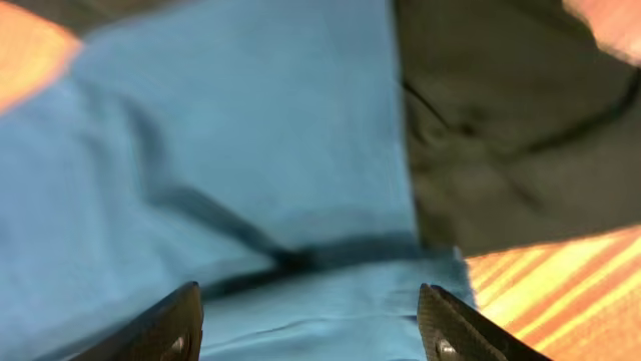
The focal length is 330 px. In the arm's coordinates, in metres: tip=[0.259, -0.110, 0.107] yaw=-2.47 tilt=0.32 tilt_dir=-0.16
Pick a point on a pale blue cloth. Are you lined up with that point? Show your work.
Pale blue cloth: at (223, 101)
Going straight down, the gripper lands at: (356, 206)
Offset right in the image ~ -0.088 m
Offset up in the image ~ 0.061 m
Image right, in the arm's axes = (cos(yaw), sin(yaw)) = (cos(-2.47), sin(-2.47)) = (-0.783, -0.622)
Image up, in the arm's axes = (-sin(yaw), cos(yaw)) = (0.622, -0.783)
Move = offset right * image right + offset up * image up = -0.088 * (-0.783, -0.622) + 0.061 * (0.622, -0.783) = (0.107, 0.007) m
Goal = tip + move = (0.259, -0.110) + (0.107, 0.007) = (0.366, -0.103) m
Length of the move = sqrt(0.107**2 + 0.007**2) = 0.107 m
Lined up (within 0.02 m)? 0.107 >= 0.02, so no
